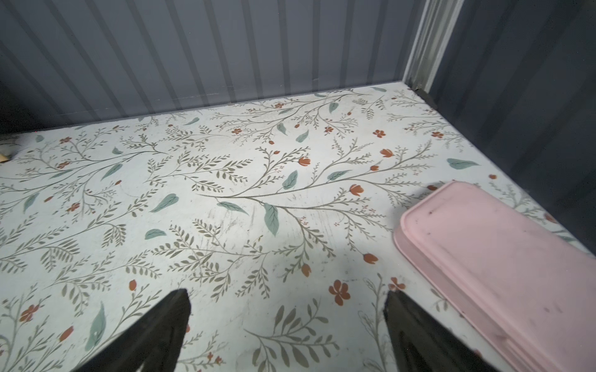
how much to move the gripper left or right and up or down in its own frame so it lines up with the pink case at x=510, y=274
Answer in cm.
right by 15.1 cm; down by 2.9 cm

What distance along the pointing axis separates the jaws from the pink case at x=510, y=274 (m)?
0.040 m

